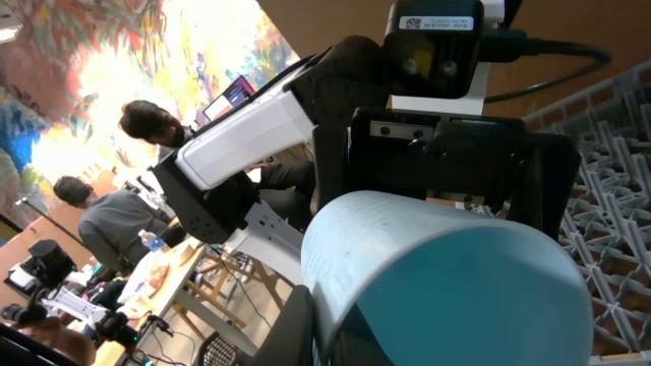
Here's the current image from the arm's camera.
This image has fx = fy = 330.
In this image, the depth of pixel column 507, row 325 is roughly 0.3 feet.
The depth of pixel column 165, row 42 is 8.4 feet.
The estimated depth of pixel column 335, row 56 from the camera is 0.9 feet.
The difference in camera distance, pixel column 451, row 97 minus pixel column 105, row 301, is -5.1 feet.
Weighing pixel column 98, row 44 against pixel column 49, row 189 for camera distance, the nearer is pixel column 98, row 44.
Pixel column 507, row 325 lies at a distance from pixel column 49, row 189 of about 15.2 feet.
